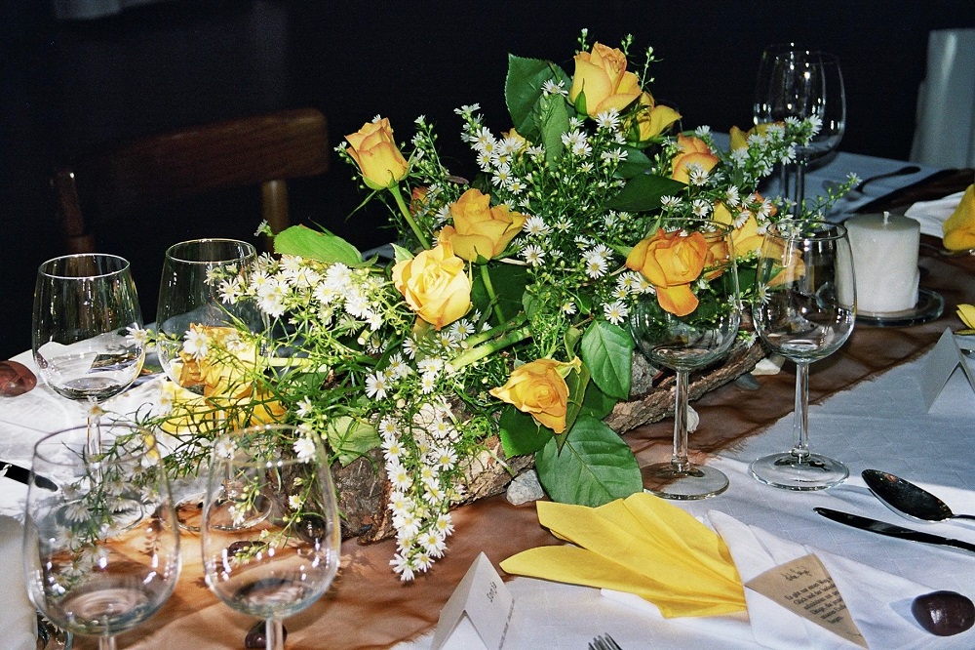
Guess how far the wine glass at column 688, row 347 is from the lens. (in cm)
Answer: It's about 108.7 centimetres away.
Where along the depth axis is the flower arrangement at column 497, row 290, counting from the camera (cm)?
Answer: Somewhere near 110.1 centimetres.
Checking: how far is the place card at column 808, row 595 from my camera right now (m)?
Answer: Close to 0.969 metres.
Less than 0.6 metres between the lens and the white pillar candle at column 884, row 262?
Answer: No
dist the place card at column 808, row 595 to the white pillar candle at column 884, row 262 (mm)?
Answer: It's about 519 millimetres.
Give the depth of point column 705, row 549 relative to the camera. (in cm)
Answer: Maybe 102.1 centimetres.
